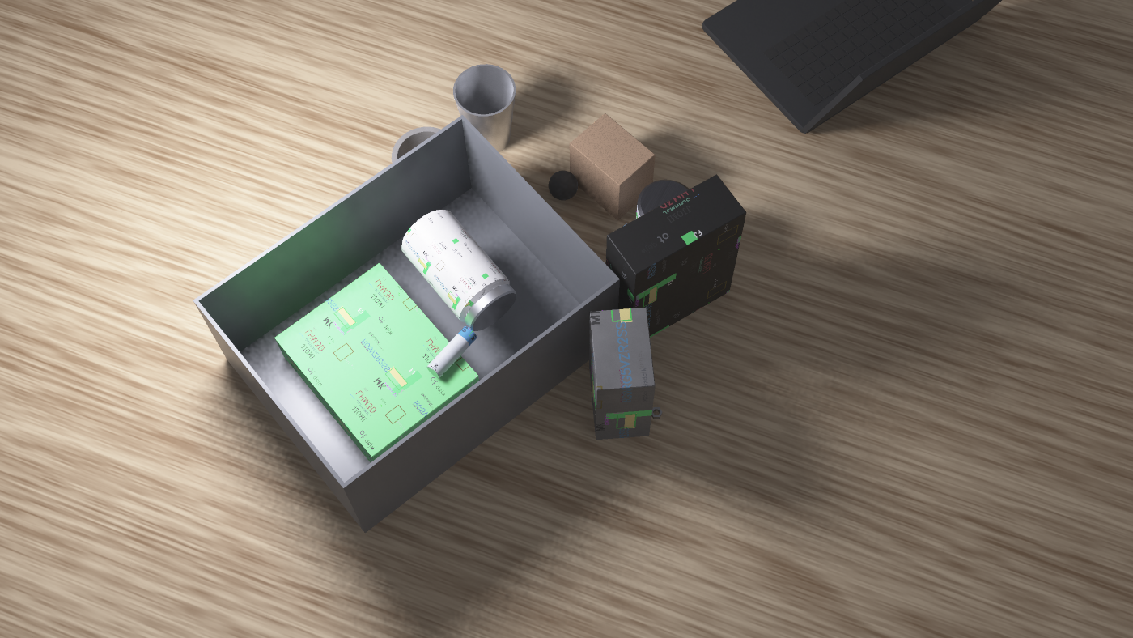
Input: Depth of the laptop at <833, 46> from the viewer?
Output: About 196cm.
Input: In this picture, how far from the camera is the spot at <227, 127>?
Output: About 193cm.
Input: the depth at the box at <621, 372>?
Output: About 159cm.
